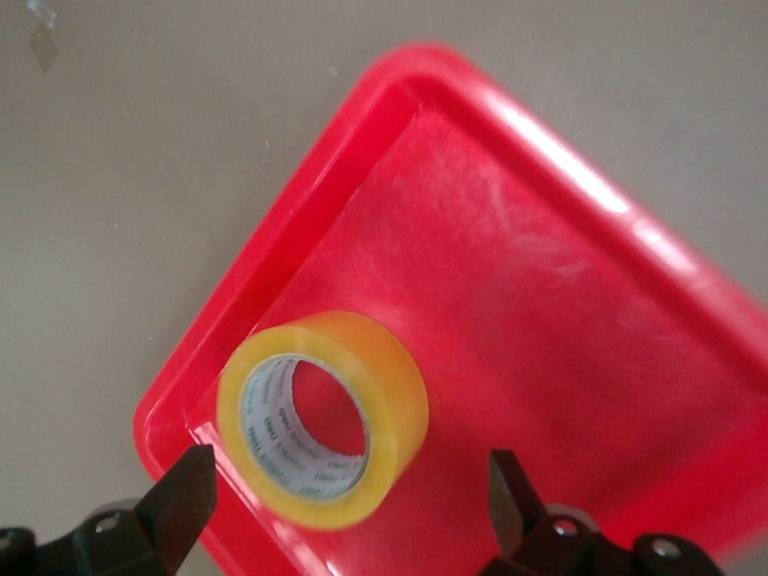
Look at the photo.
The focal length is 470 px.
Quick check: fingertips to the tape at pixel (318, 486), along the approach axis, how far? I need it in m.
Approx. 0.094 m
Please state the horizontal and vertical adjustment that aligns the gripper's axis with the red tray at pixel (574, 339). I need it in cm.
Right: 10.5 cm, up: 2.7 cm
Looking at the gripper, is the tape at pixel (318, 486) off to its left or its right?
Left
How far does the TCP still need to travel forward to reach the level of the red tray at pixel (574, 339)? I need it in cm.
Approx. 7.0 cm
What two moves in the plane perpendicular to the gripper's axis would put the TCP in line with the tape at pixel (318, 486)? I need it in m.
Left: 0.027 m, down: 0.064 m
